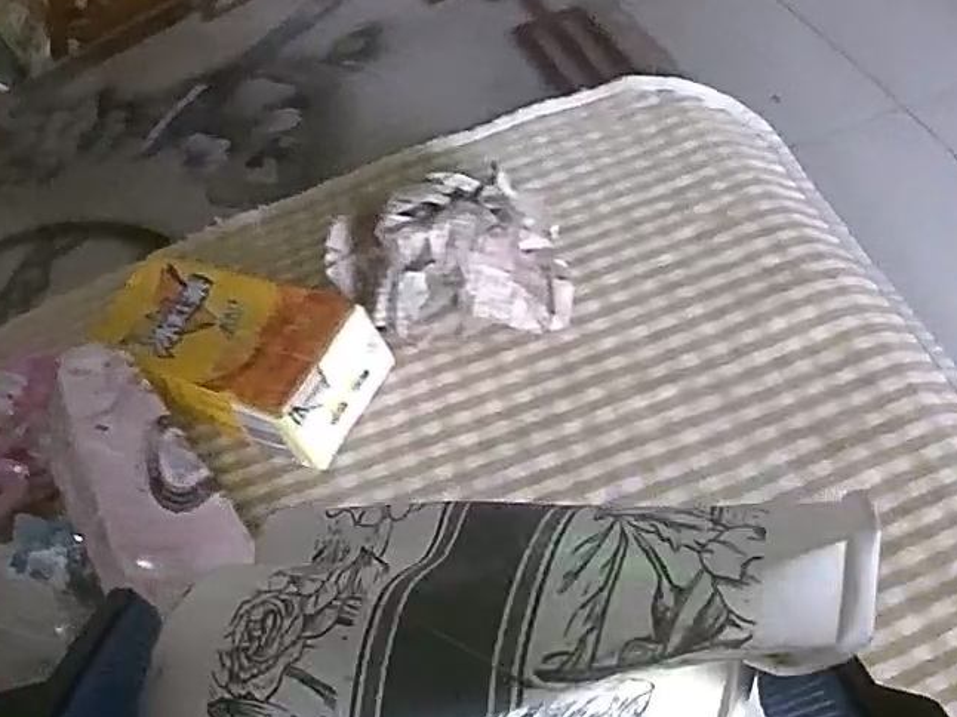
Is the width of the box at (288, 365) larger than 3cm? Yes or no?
yes
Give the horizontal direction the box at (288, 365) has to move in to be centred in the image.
right
